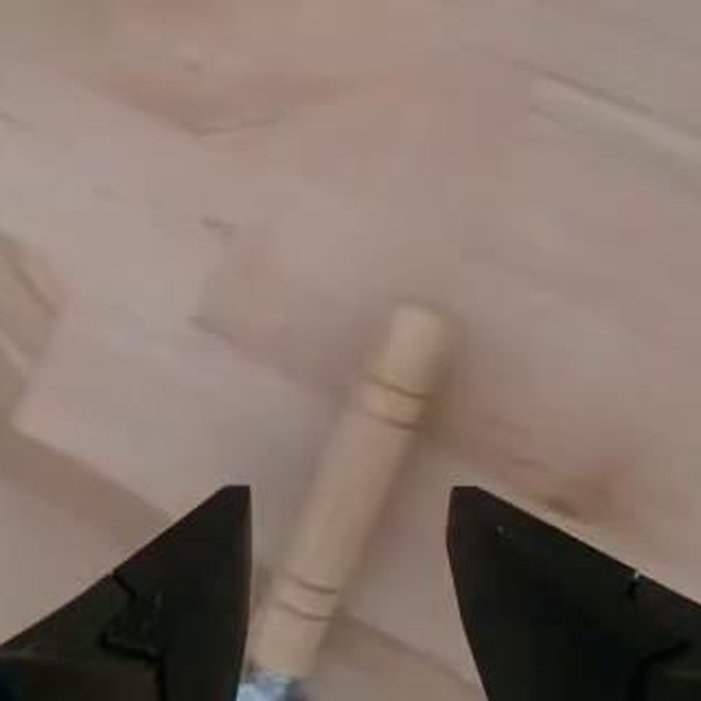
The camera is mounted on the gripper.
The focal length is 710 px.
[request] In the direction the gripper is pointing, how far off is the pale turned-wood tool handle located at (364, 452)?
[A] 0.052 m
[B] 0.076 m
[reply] [A]
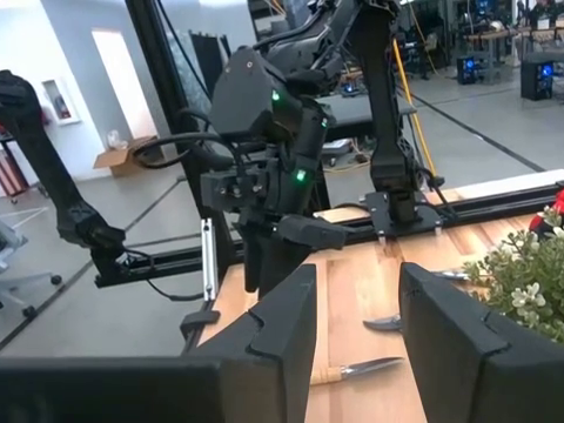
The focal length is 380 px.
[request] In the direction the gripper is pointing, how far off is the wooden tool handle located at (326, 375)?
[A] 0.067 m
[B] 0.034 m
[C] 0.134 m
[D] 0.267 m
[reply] [D]
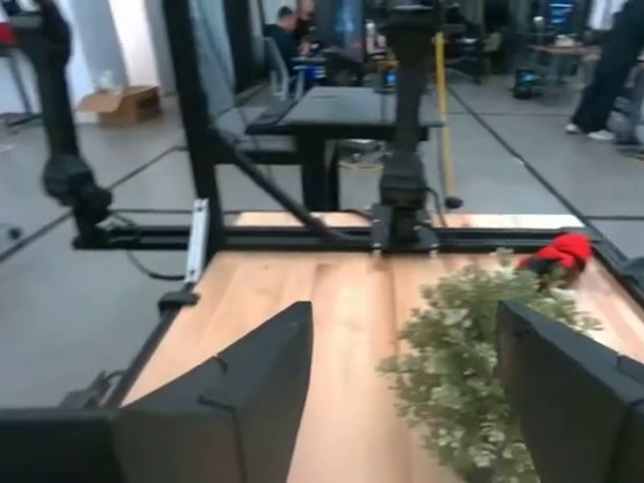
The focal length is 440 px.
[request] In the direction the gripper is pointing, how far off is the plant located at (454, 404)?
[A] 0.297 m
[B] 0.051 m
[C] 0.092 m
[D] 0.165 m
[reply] [D]
